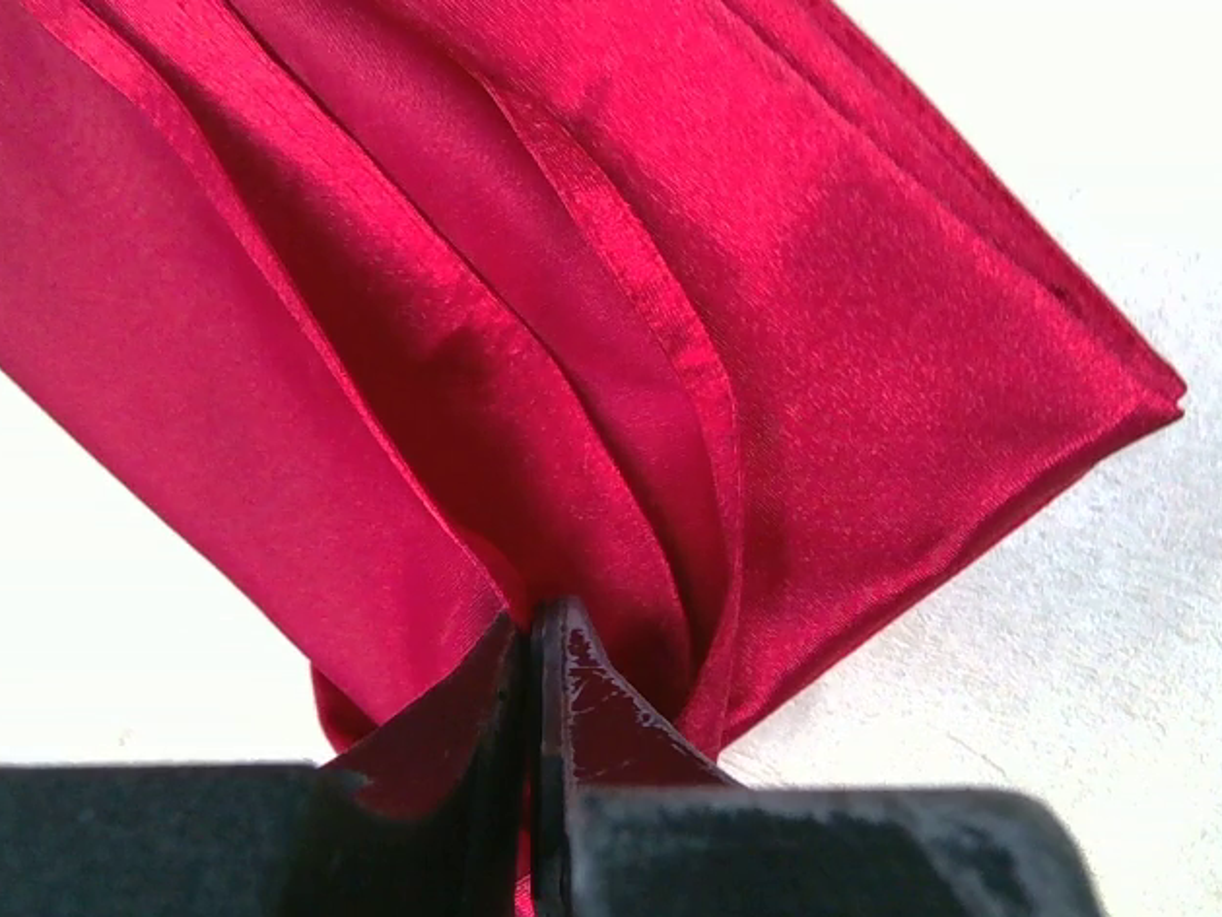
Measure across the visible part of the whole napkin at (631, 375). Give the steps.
Physical span ≈ 22.1 cm
Endpoints: (10, 375), (1176, 375)
Span in the image = 1176 − 10 = 1166 px
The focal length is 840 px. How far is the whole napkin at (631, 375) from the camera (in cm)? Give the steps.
Depth = focal length × physical span / span in the image = 840 × 22.1 / 1166 = 15.9 cm
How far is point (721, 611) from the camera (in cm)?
15.6
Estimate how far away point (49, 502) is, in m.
0.193
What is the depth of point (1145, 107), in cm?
12.4
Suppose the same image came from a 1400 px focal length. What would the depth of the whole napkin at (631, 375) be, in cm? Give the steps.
Depth = focal length × physical span / span in the image = 1400 × 22.1 / 1166 = 26.5 cm
